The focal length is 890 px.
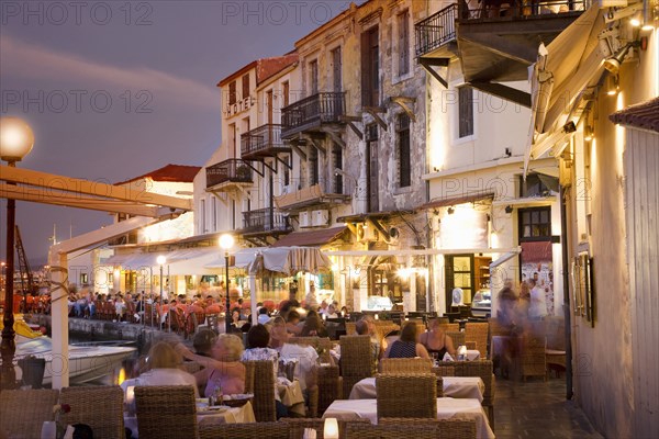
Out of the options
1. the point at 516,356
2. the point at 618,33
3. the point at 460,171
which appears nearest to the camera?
the point at 618,33

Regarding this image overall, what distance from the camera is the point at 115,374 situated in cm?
1869

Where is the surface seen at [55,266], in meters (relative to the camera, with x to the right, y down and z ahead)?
(-2.33, 0.40, 7.59)

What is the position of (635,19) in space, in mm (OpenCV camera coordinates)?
(2281, -1495, 6660)

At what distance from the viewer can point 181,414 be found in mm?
6859

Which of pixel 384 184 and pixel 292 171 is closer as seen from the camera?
pixel 384 184

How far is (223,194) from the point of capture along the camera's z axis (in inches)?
1684

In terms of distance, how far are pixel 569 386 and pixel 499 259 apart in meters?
6.74

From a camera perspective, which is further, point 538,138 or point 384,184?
point 384,184

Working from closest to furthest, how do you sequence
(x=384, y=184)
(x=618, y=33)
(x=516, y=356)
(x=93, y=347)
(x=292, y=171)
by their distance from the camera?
(x=618, y=33), (x=516, y=356), (x=93, y=347), (x=384, y=184), (x=292, y=171)

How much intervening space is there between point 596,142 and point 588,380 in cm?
341

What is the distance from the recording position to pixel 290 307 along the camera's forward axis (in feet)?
56.4

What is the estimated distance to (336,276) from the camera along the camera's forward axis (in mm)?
30281

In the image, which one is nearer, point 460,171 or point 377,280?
point 460,171

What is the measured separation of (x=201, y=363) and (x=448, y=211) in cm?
1474

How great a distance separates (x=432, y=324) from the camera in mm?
12539

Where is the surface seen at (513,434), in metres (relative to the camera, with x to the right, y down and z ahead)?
(2.21, 2.58, 10.71)

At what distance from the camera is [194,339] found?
10422mm

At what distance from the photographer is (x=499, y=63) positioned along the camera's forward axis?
12008 millimetres

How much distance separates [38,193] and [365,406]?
3.41 m

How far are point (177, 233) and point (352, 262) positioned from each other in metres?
25.4

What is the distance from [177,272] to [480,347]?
42.8 feet

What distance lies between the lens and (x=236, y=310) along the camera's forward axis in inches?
936
